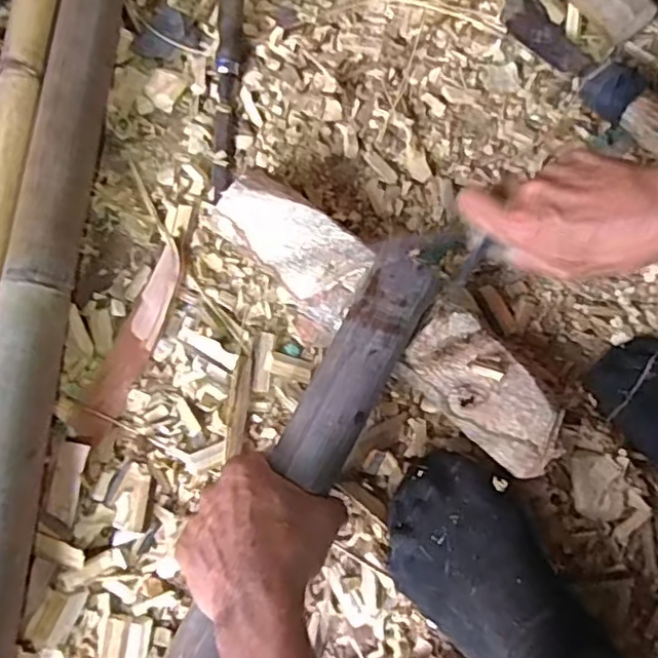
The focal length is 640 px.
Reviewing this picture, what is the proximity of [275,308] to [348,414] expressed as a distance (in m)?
0.15

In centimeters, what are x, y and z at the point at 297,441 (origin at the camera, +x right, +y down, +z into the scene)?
(-2.3, 8.1, 45.8)

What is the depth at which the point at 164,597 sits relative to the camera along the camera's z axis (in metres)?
0.49

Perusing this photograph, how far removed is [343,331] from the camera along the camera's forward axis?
0.48 metres

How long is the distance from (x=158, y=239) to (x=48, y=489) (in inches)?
9.06

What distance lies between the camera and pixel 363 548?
1.671ft

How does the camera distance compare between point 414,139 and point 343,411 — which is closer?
point 343,411

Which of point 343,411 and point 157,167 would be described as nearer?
point 343,411

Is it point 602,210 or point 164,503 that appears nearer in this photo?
point 602,210

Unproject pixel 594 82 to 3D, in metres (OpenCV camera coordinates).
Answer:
(0.248, -0.231, 0.600)

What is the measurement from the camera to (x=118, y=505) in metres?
0.50

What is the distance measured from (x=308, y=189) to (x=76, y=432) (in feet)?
0.96

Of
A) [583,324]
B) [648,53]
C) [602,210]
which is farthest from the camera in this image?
[648,53]

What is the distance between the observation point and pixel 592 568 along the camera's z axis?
0.51m

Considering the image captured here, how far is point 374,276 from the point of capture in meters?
0.48

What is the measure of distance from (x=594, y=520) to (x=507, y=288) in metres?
0.20

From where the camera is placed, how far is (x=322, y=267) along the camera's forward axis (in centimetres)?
52.4

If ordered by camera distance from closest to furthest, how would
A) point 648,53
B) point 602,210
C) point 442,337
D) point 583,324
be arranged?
point 602,210
point 442,337
point 583,324
point 648,53

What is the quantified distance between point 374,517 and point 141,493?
0.611 ft

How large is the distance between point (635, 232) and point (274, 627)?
1.070 ft

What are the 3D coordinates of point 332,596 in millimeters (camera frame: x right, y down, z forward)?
(2, 208, 501)

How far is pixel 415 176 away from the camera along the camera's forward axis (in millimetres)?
604

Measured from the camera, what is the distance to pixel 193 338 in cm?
54.2
